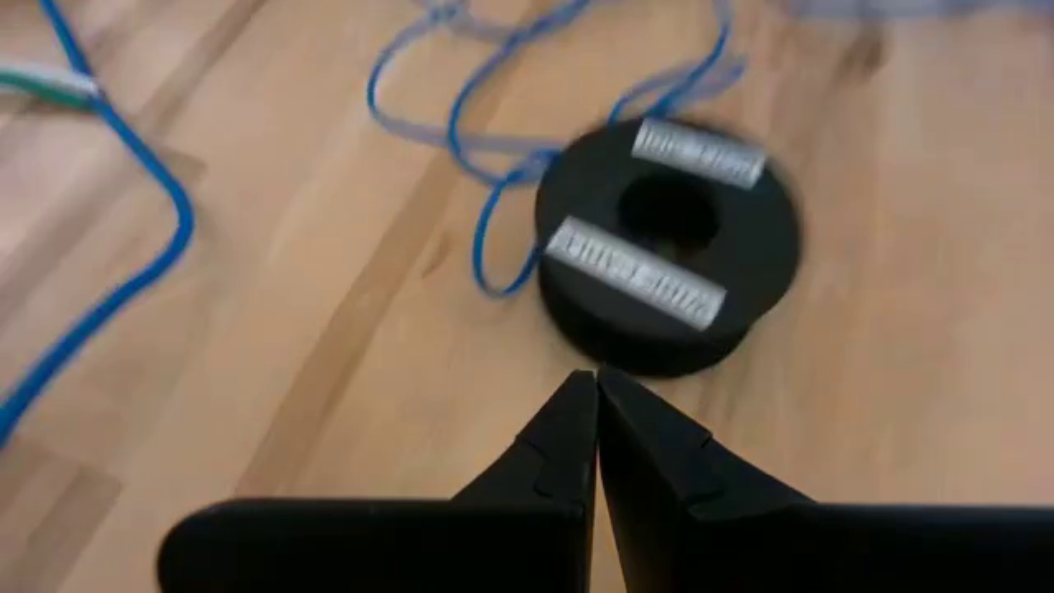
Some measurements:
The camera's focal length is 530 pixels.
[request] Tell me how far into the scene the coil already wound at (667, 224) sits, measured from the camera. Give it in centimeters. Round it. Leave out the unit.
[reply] 15
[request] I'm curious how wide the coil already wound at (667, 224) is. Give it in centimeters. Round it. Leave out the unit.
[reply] 7
